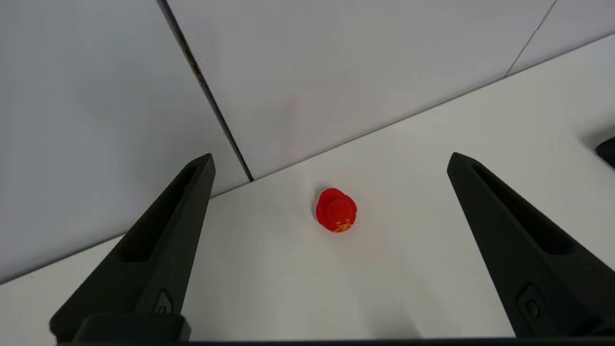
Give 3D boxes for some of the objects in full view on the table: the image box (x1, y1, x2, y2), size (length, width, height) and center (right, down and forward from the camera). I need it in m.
- small red object: [316, 188, 357, 233], [0.049, 0.042, 0.031], [0.033, 0.046, 0.361] m

